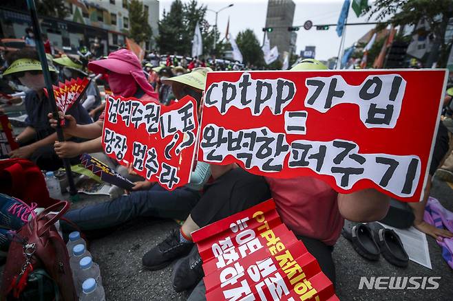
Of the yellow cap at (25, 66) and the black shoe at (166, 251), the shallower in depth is the black shoe.
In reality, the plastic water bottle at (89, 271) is 3 inches wide.
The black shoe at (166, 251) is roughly 3 inches across.
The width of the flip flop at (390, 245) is 4 inches.
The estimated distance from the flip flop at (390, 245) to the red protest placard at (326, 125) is 32 inches.
